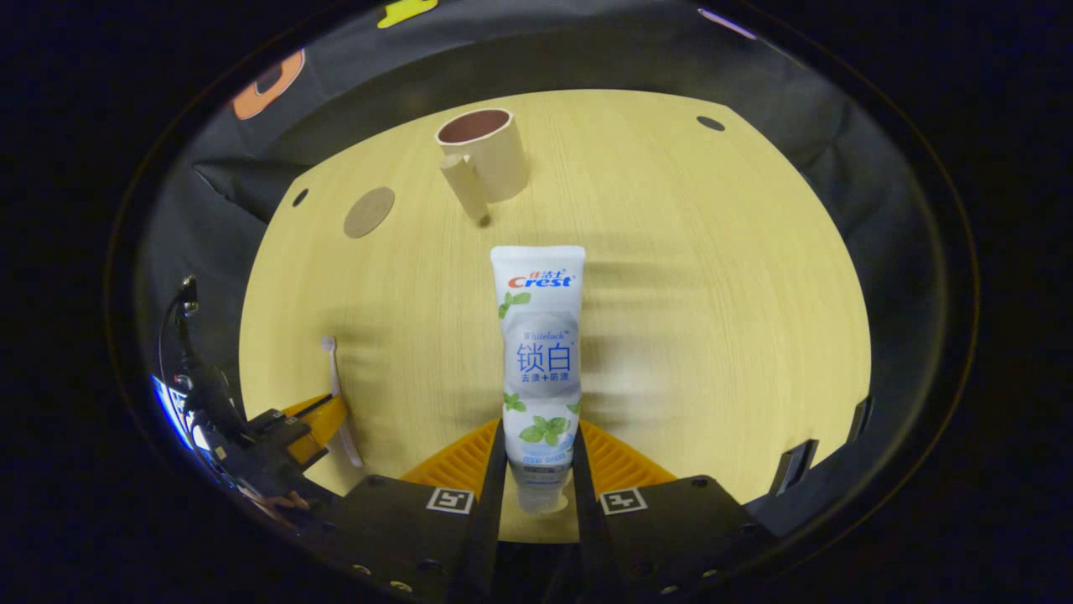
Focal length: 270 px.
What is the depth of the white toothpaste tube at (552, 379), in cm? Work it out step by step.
Real size ≈ 3.3 cm
Opposite edges: (504, 380), (579, 379)
Size in pixels = √((579 - 504)² + (380 - 379)²) = 75 px
Distance from the camera = focal length · real size / size in pixels = 270 · 3.3 / 75 = 11.9 cm
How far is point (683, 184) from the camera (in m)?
0.260
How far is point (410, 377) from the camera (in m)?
0.229
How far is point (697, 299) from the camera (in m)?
0.216
